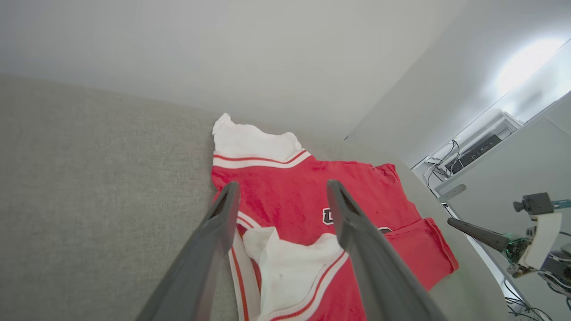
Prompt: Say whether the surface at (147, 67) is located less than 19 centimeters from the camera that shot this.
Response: Nope

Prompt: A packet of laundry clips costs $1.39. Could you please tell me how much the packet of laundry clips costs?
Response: The packet of laundry clips costs $1.39.

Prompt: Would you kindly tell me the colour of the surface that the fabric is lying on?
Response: Grey

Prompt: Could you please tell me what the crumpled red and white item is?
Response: A piece of clothing

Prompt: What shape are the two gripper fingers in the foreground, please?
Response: Long and narrow

